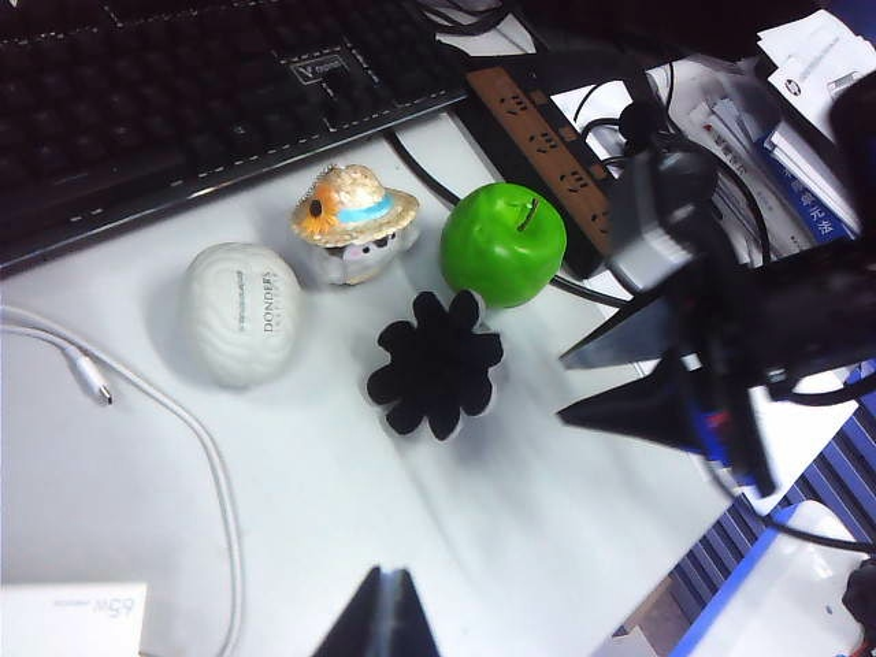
Q1. To carry the green apple over to the straw hat, should the arm head toward the right side of the frame?
A1. No

Q2. If this photo were mirrored top-to-bottom, would the straw hat appear on the right or left of the green apple?
A2. Left

